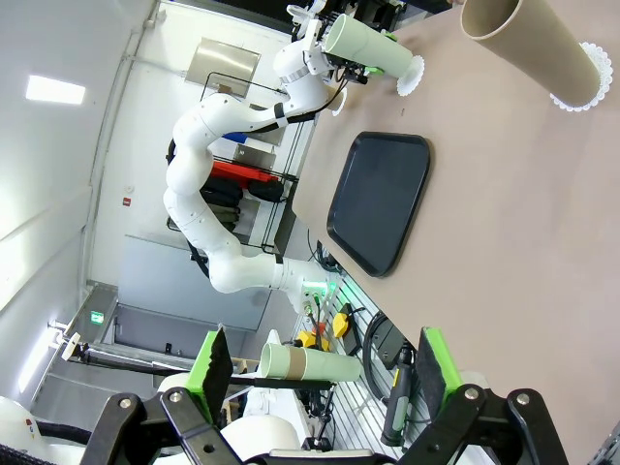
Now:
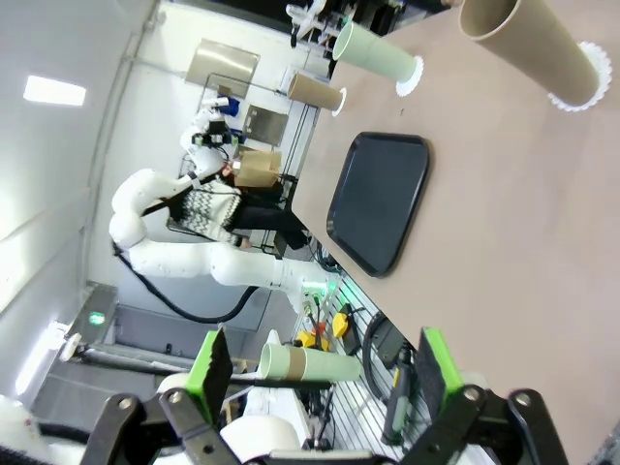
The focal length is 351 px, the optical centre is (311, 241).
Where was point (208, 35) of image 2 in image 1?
[209, 34]
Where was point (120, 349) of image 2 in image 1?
[119, 348]
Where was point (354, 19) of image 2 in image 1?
[355, 18]
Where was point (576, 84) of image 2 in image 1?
[578, 85]
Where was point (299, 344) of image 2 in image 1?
[300, 344]
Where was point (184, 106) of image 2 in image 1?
[184, 105]
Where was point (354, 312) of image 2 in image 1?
[354, 312]
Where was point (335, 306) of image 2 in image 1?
[335, 306]
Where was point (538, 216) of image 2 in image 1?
[539, 217]
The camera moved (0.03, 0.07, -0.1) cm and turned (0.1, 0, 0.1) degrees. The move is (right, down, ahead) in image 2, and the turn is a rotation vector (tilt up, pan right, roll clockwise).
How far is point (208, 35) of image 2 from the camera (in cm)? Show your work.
Match in image 1: (209, 34)
Lens distortion: too large to triangulate
Depth ~ 382.0 cm
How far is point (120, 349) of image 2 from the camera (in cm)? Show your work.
Match in image 1: (119, 348)
Lens distortion: too large to triangulate
Depth ~ 430.2 cm
